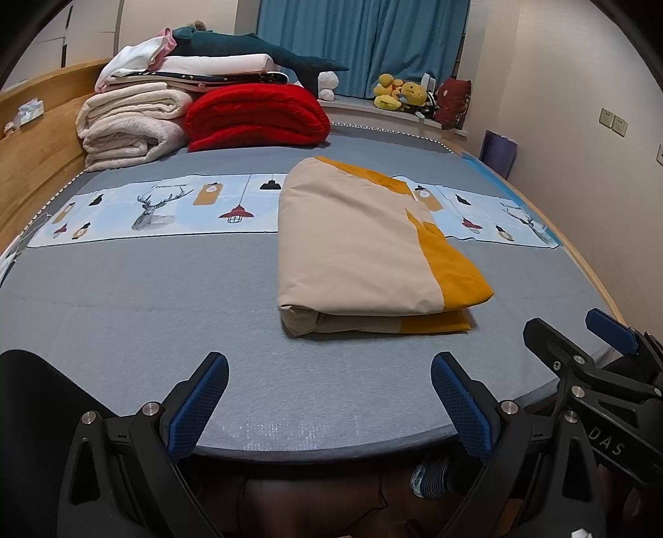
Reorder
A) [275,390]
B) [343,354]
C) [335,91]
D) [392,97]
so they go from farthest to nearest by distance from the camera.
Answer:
[335,91], [392,97], [343,354], [275,390]

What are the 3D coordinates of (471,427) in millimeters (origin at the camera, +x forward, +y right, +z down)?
(67, 48, 50)

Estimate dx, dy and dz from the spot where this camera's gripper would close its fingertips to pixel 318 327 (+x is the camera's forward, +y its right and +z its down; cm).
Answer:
(19.6, -1.5, 2.6)

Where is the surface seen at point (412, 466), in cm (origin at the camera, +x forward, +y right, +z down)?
(49.7, 21.2, 47.4)

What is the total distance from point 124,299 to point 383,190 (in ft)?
1.718

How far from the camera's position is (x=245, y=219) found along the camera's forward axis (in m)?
0.513

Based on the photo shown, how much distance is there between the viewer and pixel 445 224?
590 mm

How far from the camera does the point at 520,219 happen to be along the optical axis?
0.729m

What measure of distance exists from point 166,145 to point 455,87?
158.6cm

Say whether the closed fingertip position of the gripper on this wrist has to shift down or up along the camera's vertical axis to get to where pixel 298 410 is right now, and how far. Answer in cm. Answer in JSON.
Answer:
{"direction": "down", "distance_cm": 11.2}

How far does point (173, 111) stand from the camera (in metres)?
0.682

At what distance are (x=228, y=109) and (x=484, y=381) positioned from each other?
103.5 centimetres

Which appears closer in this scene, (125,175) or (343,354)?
(343,354)

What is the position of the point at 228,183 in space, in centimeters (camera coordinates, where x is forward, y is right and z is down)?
(62.9, -28.0, -26.8)

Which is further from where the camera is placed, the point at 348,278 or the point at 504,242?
the point at 504,242

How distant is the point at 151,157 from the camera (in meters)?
0.719

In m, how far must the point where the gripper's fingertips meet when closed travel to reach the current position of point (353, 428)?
0.180

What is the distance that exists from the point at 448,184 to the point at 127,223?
1024 millimetres

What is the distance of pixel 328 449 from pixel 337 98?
5.962 feet

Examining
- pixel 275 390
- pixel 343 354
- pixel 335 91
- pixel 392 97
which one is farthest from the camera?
pixel 335 91

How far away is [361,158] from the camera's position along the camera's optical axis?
2.834ft

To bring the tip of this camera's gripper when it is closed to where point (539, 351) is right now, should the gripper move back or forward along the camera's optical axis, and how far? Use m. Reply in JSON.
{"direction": "back", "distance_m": 0.025}

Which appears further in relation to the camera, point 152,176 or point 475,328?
point 152,176

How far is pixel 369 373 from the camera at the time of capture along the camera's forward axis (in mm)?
303

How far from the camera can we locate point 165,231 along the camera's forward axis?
45.3cm

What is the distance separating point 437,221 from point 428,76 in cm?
159.4

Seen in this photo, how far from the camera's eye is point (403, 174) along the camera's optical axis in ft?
2.653
